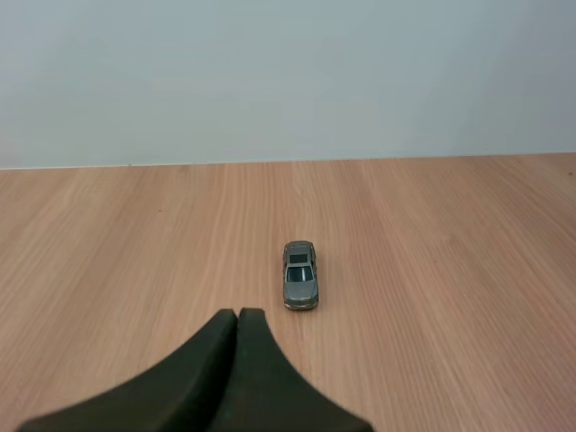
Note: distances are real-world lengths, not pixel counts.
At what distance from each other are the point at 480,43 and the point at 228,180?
311mm

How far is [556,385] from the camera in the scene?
9.26 inches

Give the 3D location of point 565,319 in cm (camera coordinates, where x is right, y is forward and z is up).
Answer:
(19.7, 27.6, -7.4)

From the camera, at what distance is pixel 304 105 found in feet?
1.466

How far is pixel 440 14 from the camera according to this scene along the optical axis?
15.65 inches

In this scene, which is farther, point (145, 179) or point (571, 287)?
point (145, 179)

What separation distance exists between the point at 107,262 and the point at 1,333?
3.54 inches

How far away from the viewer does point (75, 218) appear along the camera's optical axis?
39.1 centimetres

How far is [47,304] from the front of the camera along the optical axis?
0.968 ft

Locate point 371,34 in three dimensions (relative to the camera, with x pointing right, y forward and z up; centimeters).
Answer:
(8.6, 40.6, 18.9)

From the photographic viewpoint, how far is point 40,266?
33.1cm

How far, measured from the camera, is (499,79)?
1.433 feet

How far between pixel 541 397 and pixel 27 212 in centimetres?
46.7

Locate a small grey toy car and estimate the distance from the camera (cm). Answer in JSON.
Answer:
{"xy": [300, 273], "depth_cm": 29.1}

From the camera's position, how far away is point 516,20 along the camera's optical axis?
403mm

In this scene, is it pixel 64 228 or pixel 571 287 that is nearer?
pixel 571 287

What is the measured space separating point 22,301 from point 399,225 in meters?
0.326

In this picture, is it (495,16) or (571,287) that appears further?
(495,16)
